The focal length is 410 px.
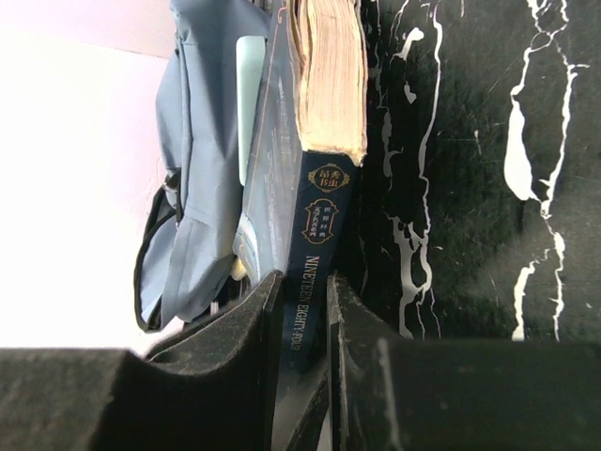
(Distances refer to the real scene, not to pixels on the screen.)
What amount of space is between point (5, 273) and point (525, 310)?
0.878m

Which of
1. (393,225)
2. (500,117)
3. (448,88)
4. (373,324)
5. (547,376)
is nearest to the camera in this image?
(547,376)

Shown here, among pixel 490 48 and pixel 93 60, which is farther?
pixel 93 60

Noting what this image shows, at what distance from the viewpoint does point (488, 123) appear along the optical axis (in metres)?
0.113

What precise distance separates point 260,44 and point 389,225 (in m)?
0.136

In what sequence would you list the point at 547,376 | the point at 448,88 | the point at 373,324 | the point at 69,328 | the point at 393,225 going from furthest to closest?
the point at 69,328 → the point at 393,225 → the point at 448,88 → the point at 373,324 → the point at 547,376

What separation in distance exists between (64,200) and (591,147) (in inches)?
34.30

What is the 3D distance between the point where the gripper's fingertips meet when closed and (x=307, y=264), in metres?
0.012

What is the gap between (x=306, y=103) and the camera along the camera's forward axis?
117mm

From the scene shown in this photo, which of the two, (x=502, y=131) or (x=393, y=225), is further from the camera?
(x=393, y=225)

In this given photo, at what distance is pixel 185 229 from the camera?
41.5cm

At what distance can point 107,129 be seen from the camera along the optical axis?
827 mm

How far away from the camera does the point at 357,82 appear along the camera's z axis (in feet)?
0.393

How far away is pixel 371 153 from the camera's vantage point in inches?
7.23

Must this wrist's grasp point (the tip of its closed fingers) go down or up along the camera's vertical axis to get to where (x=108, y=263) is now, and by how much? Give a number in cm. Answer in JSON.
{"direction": "down", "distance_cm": 5.4}

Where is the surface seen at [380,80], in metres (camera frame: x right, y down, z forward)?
(0.036, -0.065, 0.180)

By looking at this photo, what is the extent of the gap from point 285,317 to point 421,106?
0.094 m

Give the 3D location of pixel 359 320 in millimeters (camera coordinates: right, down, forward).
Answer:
(13, 21, 91)

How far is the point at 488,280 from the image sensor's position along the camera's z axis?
4.31 inches

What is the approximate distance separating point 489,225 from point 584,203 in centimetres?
2.8

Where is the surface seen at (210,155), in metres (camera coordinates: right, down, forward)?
(-0.080, -0.063, 0.375)

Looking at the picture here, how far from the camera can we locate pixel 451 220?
12.7 cm

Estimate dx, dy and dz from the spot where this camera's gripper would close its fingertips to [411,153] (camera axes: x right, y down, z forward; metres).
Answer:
(0.040, -0.046, 0.002)

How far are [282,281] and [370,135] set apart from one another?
9.0 cm

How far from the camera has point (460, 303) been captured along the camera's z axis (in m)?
0.120

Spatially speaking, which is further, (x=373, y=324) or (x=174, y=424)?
(x=373, y=324)

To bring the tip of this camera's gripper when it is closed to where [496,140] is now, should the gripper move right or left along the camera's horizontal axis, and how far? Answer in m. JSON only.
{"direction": "right", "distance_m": 0.053}
